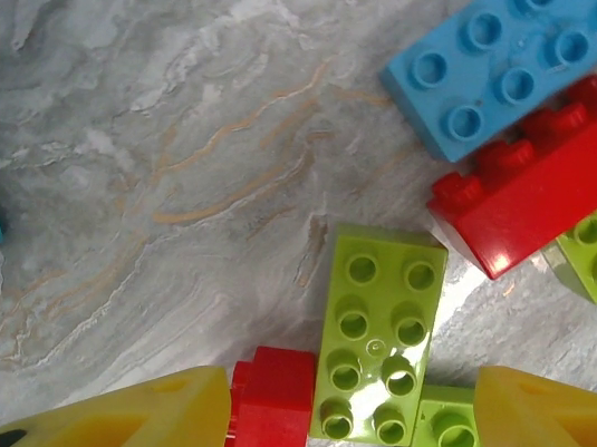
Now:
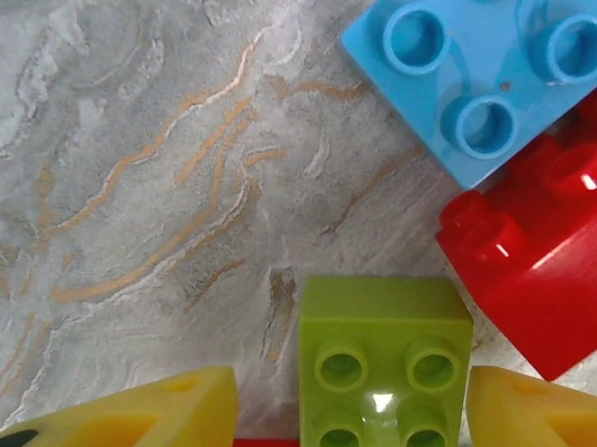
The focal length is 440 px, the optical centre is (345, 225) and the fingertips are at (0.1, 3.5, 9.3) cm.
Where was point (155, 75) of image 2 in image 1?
[258, 74]
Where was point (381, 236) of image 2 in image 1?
[390, 200]
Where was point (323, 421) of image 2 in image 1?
[344, 308]
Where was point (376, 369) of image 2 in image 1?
[385, 272]
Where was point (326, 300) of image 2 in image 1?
[353, 232]
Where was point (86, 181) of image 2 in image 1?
[197, 138]
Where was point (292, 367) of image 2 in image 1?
[316, 291]
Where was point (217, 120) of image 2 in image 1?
[293, 109]
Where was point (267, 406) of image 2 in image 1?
[292, 322]
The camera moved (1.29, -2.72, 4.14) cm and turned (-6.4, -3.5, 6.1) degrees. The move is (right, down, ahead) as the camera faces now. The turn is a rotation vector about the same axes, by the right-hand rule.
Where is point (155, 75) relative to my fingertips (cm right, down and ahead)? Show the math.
Match in image 1: (258, 74)
Lens distortion: small
Corrected for the turn = (258, 74) rotated by (6.4, 3.5, -6.1) degrees = (264, 28)
Disparity in x = 264 - 155 = 109 px
Pixels from centre = 264 - 345 = -81 px
Depth = (focal length * move right - pixels from centre * move ahead) / disparity = (440 * 1.29 - (-81) * 4.14) / 109 = (567.6 - (-335.34)) / 109 = 902.94 / 109 = 8.3 cm
Right of the camera = (x - centre x) * depth / focal length = (155 - 345) * 8.3 / 440 = -3.6 cm
Down from the camera = (y - centre y) * depth / focal length = (75 - 225) * 8.3 / 440 = -2.8 cm
From the fingertips = (right, down, depth) - fingertips = (-3.6, -2.8, 8.3) - (0.1, 3.5, 9.3) = (-3.7, -6.3, -1.0) cm
Between the fingers? no
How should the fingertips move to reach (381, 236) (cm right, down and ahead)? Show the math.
Match in image 1: (390, 200)
Lens distortion: small
Corrected for the turn = (390, 200) rotated by (6.4, 3.5, -6.1) degrees = (412, 144)
Disparity in y = 144 - 236 = -92 px
Pixels from centre = 144 - 225 = -81 px
Depth = (focal length * move down - pixels from centre * move ahead) / disparity = (440 * (-2.72) - (-81) * 4.14) / (-92) = (-1196.8 - (-335.34)) / (-92) = -861.46 / (-92) = 9.4 cm
Right of the camera = (x - centre x) * depth / focal length = (381 - 345) * 9.4 / 440 = 0.8 cm
Down from the camera = (y - centre y) * depth / focal length = (236 - 225) * 9.4 / 440 = 0.2 cm
From the fingertips = (right, down, depth) - fingertips = (0.8, 0.2, 9.4) - (0.1, 3.5, 9.3) = (0.7, -3.3, 0.1) cm
Between the fingers? no
